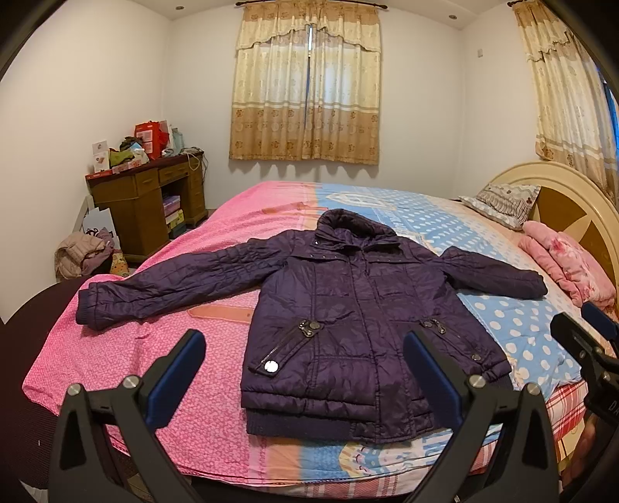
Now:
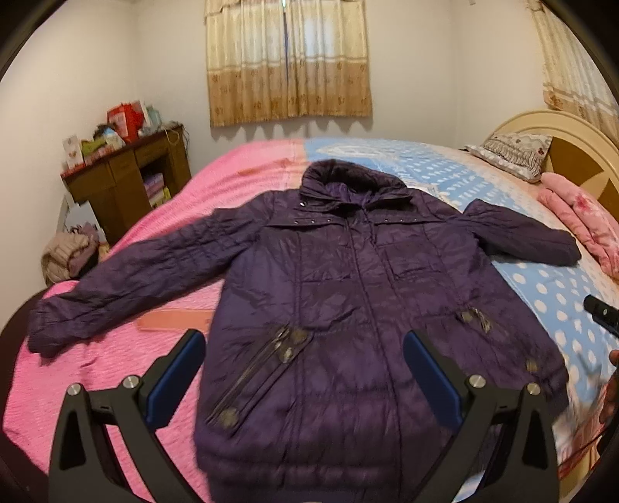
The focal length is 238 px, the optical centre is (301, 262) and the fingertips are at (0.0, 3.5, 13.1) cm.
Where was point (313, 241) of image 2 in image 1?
[323, 270]
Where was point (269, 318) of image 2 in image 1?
[294, 314]
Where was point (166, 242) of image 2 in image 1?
[216, 257]
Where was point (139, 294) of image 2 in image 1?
[192, 291]
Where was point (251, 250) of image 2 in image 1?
[281, 271]
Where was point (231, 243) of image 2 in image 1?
[265, 265]
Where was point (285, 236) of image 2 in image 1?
[304, 264]
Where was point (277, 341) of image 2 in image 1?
[301, 326]
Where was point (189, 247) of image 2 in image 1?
[234, 263]
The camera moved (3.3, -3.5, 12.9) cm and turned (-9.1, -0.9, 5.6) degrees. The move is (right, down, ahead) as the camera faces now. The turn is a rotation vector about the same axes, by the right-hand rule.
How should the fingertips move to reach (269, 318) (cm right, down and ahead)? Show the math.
Same point in image 1: (294, 314)
Lens distortion: small
Without the rotation = (294, 314) rotated by (9.1, 0.9, -5.6) degrees = (301, 276)
Shift in y = 276 - 318 = -42 px
Pixels from centre = 276 - 262 = 14 px
Depth = (focal length * move down - pixels from centre * move ahead) / shift = (238 * (-3.5) - 14 * 12.9) / (-42) = (-833 - 180.6) / (-42) = -1013.6 / (-42) = 24.1 cm
Right of the camera = (x - centre x) * depth / focal length = (269 - 301) * 24.1 / 238 = -3.2 cm
Down from the camera = (y - centre y) * depth / focal length = (318 - 262) * 24.1 / 238 = 5.7 cm
Offset = (right, down, depth) - fingertips = (-3.2, 5.7, 24.1) - (0.0, 3.5, 13.1) = (-3.2, 2.2, 11.0) cm
Between the fingers? no
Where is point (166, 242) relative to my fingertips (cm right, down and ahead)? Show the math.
Same point in image 1: (216, 257)
Lens distortion: too large to triangulate
Depth: about 29.7 cm
Right of the camera: about -19.2 cm
Down from the camera: about -2.8 cm
Offset = (right, down, depth) - fingertips = (-19.2, -2.8, 29.7) - (0.0, 3.5, 13.1) = (-19.2, -6.3, 16.6) cm
Between the fingers? no
